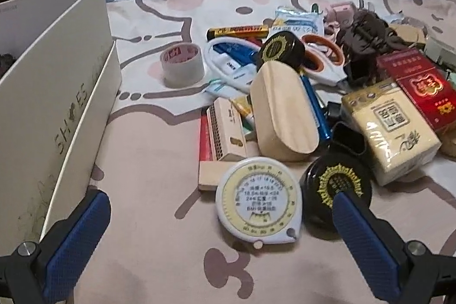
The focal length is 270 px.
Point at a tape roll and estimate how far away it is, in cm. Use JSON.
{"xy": [181, 63], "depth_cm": 25.8}
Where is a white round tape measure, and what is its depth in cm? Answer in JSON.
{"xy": [258, 202], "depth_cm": 14.8}
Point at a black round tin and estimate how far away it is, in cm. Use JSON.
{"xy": [336, 181], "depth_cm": 14.9}
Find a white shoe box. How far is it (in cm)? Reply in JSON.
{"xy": [5, 131], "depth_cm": 9.5}
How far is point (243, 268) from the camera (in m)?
0.138
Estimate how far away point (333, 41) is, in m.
0.262
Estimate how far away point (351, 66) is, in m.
0.236
